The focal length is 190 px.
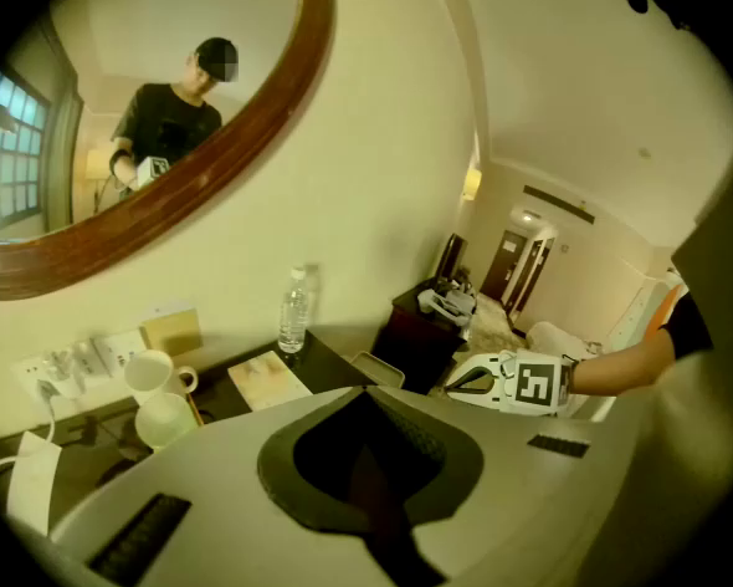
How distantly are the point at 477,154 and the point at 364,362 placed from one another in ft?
8.638

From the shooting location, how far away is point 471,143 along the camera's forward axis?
4.603 feet

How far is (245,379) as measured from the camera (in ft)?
1.046

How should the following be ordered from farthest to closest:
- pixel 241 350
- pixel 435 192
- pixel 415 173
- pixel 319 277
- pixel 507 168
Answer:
pixel 507 168 → pixel 435 192 → pixel 415 173 → pixel 319 277 → pixel 241 350

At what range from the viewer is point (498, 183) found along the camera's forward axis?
2.940 meters

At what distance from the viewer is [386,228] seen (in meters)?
0.736

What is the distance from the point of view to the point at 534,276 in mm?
3168

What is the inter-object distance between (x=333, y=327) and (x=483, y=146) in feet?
10.256

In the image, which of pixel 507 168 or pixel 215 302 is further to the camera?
pixel 507 168

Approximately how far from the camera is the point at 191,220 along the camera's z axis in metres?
0.215

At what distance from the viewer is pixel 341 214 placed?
19.18 inches

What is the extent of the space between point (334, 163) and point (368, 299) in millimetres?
596

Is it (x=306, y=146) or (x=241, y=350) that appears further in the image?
(x=241, y=350)

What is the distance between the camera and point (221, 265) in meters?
0.287

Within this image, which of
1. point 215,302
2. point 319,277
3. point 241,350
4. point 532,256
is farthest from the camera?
point 532,256

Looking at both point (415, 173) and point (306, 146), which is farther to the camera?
point (415, 173)

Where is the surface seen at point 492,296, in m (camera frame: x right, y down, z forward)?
(2.836, 0.072, 3.786)

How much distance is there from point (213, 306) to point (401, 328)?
104.4cm

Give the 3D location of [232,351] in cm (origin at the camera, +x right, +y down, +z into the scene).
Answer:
(-31.0, 13.6, 37.1)

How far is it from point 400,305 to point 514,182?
3.891 metres

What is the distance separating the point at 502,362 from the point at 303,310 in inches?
16.05

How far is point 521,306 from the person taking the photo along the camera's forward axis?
3420mm

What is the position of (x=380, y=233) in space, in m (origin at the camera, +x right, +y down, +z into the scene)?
(0.056, -0.236, 0.712)
